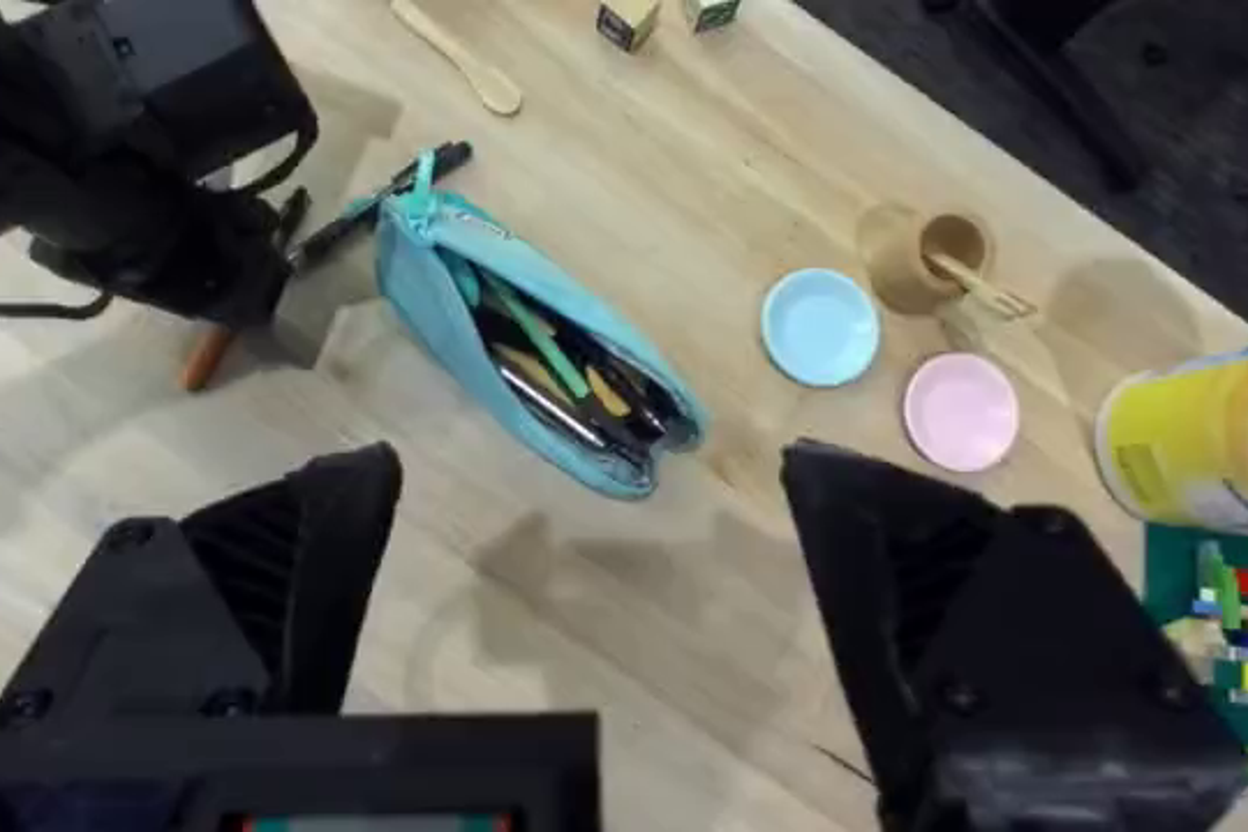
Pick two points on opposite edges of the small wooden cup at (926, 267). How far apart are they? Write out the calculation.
Actual span: about 6.5 cm
Endpoints: (926, 213), (926, 313)
Apparent span = 313 - 213 = 100 px
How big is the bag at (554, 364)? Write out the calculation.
Actual span: about 21.4 cm
Endpoints: (380, 217), (657, 452)
Apparent span = sqrt((657 - 380)^2 + (452 - 217)^2) = 363 px
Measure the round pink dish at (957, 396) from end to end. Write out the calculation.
Actual span: about 7.7 cm
Endpoints: (961, 354), (961, 470)
Apparent span = 470 - 354 = 116 px
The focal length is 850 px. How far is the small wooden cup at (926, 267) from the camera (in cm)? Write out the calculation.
Distance = focal length * actual span / apparent span = 850 * 6.5 / 100 = 55.2 cm
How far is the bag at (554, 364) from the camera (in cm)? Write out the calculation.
Distance = focal length * actual span / apparent span = 850 * 21.4 / 363 = 50.1 cm
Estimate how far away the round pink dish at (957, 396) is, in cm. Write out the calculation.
Distance = focal length * actual span / apparent span = 850 * 7.7 / 116 = 56.4 cm
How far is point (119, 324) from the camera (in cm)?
52.5
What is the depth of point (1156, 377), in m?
0.543
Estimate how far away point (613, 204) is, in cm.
56.8
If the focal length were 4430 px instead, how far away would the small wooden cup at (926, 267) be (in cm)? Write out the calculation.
Distance = focal length * actual span / apparent span = 4430 * 6.5 / 100 = 287.9 cm
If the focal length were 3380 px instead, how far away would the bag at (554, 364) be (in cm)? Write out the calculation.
Distance = focal length * actual span / apparent span = 3380 * 21.4 / 363 = 199.3 cm
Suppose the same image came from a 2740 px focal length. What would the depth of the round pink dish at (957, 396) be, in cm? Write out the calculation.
Distance = focal length * actual span / apparent span = 2740 * 7.7 / 116 = 181.9 cm
